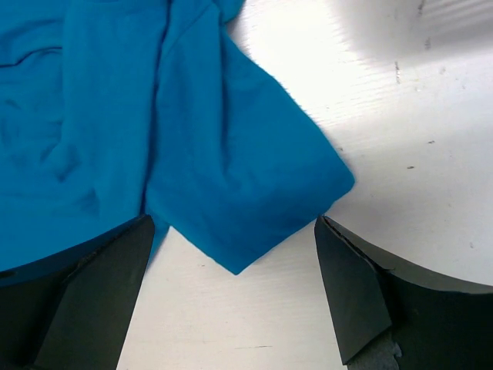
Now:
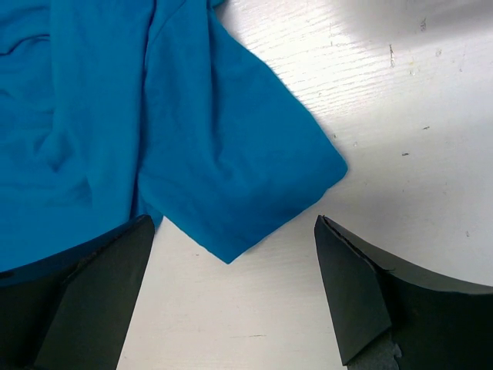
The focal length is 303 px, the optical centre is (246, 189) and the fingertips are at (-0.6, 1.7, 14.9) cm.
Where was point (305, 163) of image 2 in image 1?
[312, 175]
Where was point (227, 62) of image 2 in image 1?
[237, 75]
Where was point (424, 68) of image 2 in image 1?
[429, 84]
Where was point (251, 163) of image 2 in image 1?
[259, 174]
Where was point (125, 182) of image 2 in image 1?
[133, 192]
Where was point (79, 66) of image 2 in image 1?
[91, 78]
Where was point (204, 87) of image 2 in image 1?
[215, 100]
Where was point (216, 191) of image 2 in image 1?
[224, 202]
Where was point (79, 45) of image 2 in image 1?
[92, 58]
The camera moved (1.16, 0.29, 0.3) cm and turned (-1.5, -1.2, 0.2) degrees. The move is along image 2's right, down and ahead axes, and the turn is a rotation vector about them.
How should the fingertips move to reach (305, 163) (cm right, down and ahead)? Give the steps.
Match in image 1: (312, 175)
Lens distortion: small
With the camera's turn undone = (312, 175) rotated by (1.5, 1.2, -0.2) degrees = (319, 167)
Parallax in x = 319 − 305 = 14 px
Pixels from centre = 319 − 246 = 73 px
Depth = (focal length × move right − pixels from centre × move ahead) ÷ parallax = (303 × 1.16 − 73 × 0.3) ÷ 14 = (351.48 − 21.9) ÷ 14 = 329.58 ÷ 14 = 23.5 cm
Right of the camera = (x − centre x) × depth ÷ focal length = (305 − 246) × 23.5 ÷ 303 = 4.6 cm
Down from the camera = (y − centre y) × depth ÷ focal length = (163 − 189) × 23.5 ÷ 303 = -2.0 cm
Offset = (right, down, depth) − fingertips = (4.6, -2.0, 23.5) − (-0.6, 1.7, 14.9) = (5.2, -3.7, 8.6) cm
Would closing now pinch that exact spot? no
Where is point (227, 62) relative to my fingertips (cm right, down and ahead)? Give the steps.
Match in image 1: (237, 75)
Lens distortion: small
With the camera's turn undone = (237, 75) rotated by (1.5, 1.2, -0.2) degrees = (243, 66)
Parallax in x = 243 − 227 = 16 px
Pixels from centre = 243 − 246 = -3 px
Depth = (focal length × move right − pixels from centre × move ahead) ÷ parallax = (303 × 1.16 − (-3) × 0.3) ÷ 16 = (351.48 − (-0.9)) ÷ 16 = 352.38 ÷ 16 = 22.0 cm
Right of the camera = (x − centre x) × depth ÷ focal length = (227 − 246) × 22.0 ÷ 303 = -1.4 cm
Down from the camera = (y − centre y) × depth ÷ focal length = (62 − 189) × 22.0 ÷ 303 = -9.2 cm
Offset = (right, down, depth) − fingertips = (-1.4, -9.2, 22.0) − (-0.6, 1.7, 14.9) = (-0.8, -10.9, 7.1) cm
Would closing now pinch that exact spot? no
